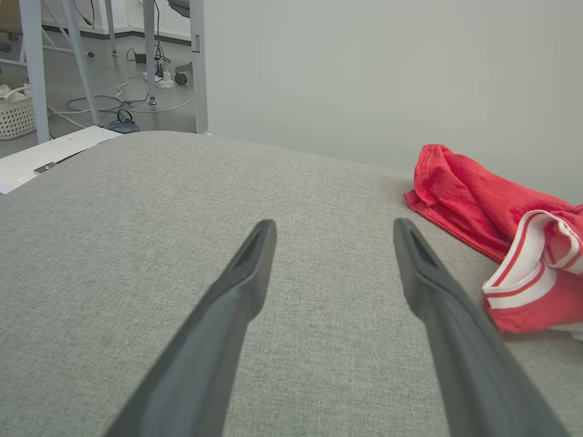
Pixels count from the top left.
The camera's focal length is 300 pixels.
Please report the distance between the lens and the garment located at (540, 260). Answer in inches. About 8.2 inches
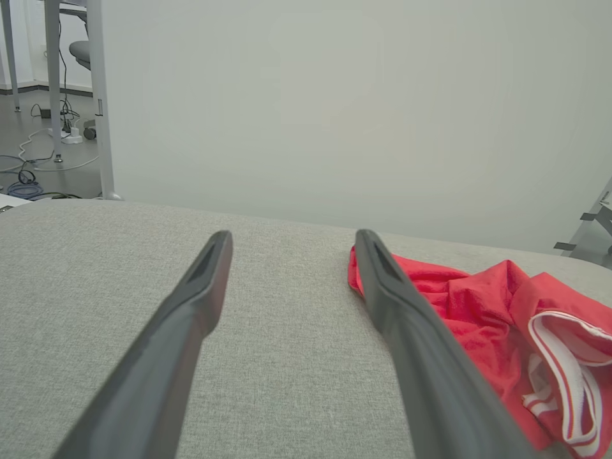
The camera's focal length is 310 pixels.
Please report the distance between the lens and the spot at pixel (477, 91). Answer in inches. About 25.2 inches
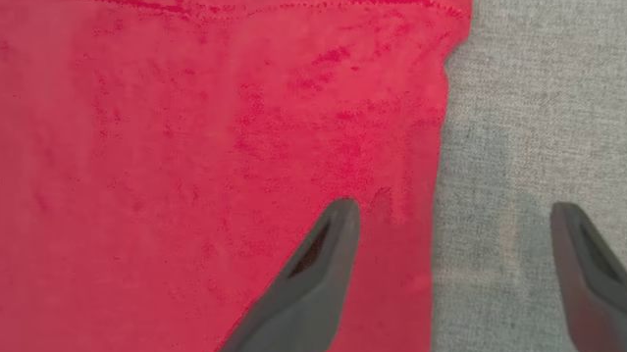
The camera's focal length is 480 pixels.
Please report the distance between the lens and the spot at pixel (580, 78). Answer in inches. About 6.3 inches
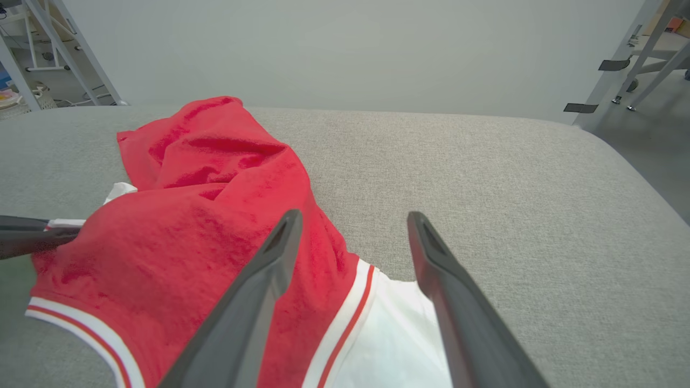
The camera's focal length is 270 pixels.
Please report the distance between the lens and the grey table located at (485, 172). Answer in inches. About 11.4 inches
